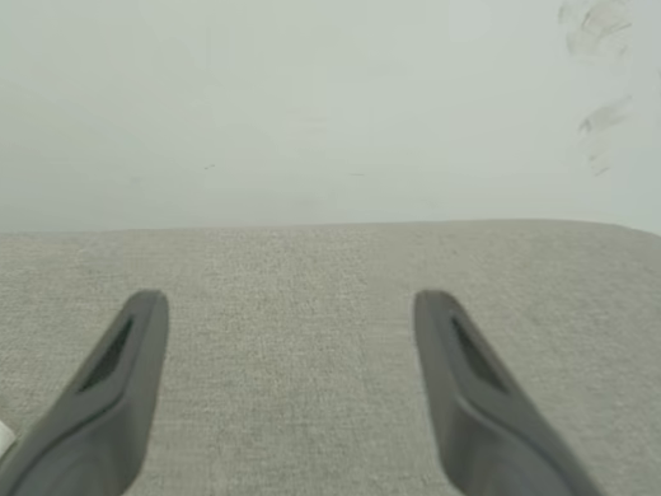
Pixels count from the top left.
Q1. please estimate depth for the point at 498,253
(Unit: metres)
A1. Somewhere near 0.400 metres.

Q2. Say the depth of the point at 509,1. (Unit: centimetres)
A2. It's about 55.6 centimetres away.

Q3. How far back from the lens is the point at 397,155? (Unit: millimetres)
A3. Roughly 602 millimetres from the viewpoint.

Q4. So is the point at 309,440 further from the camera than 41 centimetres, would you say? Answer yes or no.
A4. No

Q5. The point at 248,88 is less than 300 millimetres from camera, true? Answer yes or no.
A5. No

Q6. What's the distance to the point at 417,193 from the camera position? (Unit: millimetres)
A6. It's 622 millimetres away.

